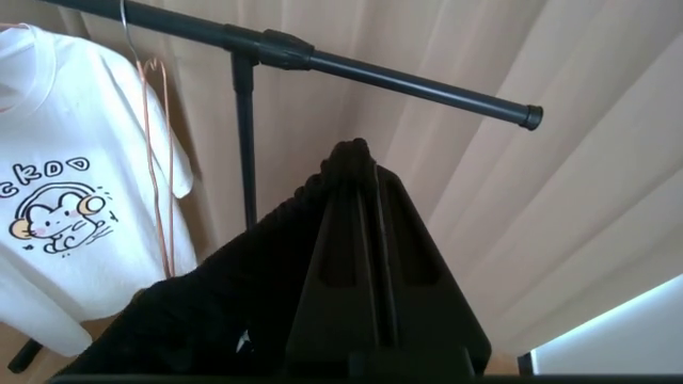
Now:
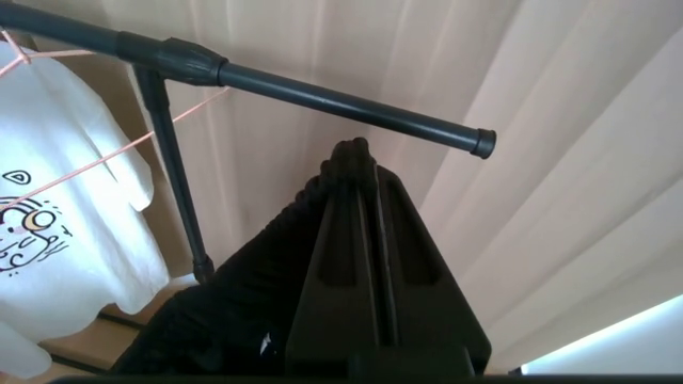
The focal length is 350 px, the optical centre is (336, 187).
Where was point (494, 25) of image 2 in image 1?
[518, 24]
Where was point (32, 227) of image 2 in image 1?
[84, 211]
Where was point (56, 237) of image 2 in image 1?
[103, 222]
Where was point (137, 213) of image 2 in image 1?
[176, 201]
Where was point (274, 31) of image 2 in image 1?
[318, 29]
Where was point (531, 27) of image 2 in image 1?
[551, 26]
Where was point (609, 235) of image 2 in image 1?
[615, 217]
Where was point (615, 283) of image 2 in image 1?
[619, 265]
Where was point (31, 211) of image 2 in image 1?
[85, 196]
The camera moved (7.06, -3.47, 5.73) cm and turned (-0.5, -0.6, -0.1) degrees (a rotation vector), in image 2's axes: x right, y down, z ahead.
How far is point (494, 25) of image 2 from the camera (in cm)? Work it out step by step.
Match in image 1: (518, 24)
Lens distortion: small
With the camera's turn undone = (518, 24) rotated by (0.5, 0.6, 0.1) degrees = (524, 20)
Disparity in x = 524 - 494 = 30 px
Pixels from centre = 524 - 336 = 188 px
Depth = (focal length * move right - pixels from centre * move ahead) / disparity = (350 * 7.06 - 188 * 5.73) / 30 = (2471 - 1077.24) / 30 = 1393.76 / 30 = 46.5 cm
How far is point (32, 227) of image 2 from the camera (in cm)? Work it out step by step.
Match in image 1: (84, 211)
Lens distortion: small
With the camera's turn undone = (84, 211) rotated by (0.5, 0.6, 0.1) degrees = (90, 207)
Disparity in x = 90 - 32 = 58 px
Pixels from centre = 90 - 336 = -246 px
Depth = (focal length * move right - pixels from centre * move ahead) / disparity = (350 * 7.06 - (-246) * 5.73) / 58 = (2471 - (-1409.58)) / 58 = 3880.58 / 58 = 66.9 cm
